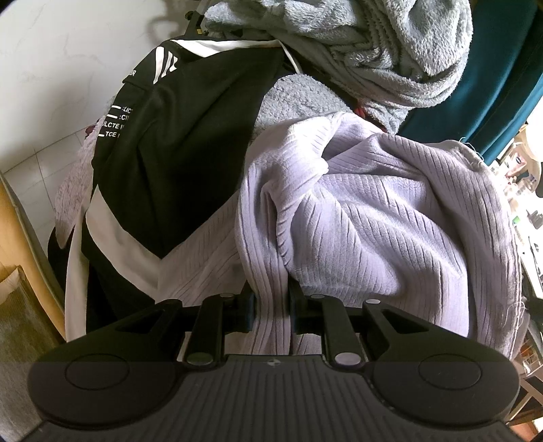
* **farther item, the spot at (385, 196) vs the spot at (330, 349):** The spot at (385, 196)
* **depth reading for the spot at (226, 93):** 25cm
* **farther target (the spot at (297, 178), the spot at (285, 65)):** The spot at (285, 65)
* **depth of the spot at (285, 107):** 25cm
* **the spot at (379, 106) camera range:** 29cm
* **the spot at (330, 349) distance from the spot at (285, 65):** 33cm
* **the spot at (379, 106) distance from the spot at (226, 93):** 20cm
